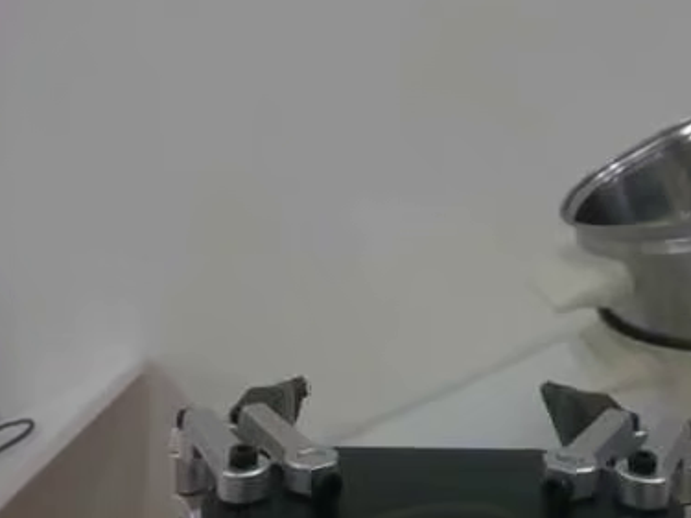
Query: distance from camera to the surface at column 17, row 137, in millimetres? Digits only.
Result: 720
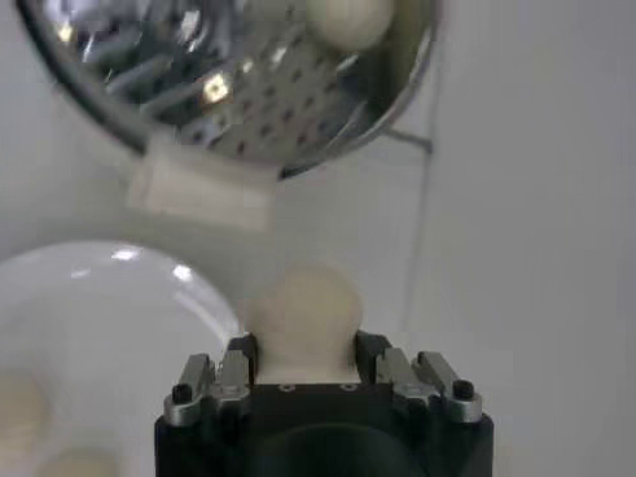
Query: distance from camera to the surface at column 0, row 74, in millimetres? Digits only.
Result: 365
